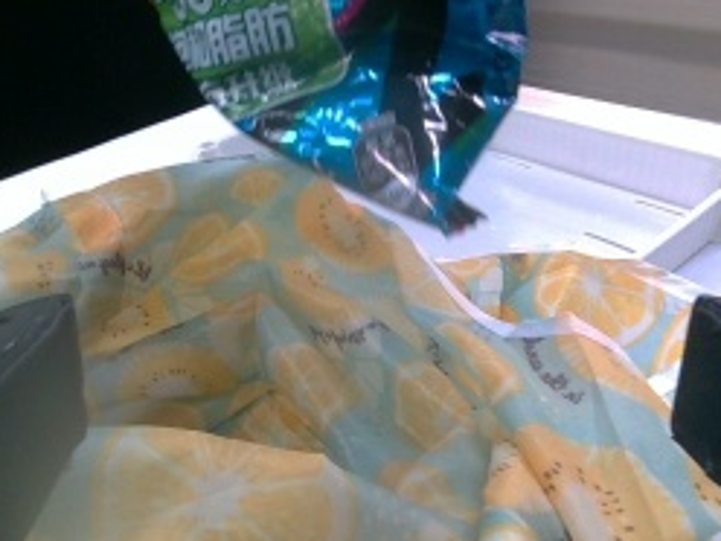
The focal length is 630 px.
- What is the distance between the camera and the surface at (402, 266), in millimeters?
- Approximately 230mm
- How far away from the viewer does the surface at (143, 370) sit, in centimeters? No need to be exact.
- Approximately 23cm
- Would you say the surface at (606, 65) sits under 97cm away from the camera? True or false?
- False
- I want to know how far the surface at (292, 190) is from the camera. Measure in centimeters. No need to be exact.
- Approximately 25cm
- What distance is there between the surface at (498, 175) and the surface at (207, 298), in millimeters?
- Approximately 281mm
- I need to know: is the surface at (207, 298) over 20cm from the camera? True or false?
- True
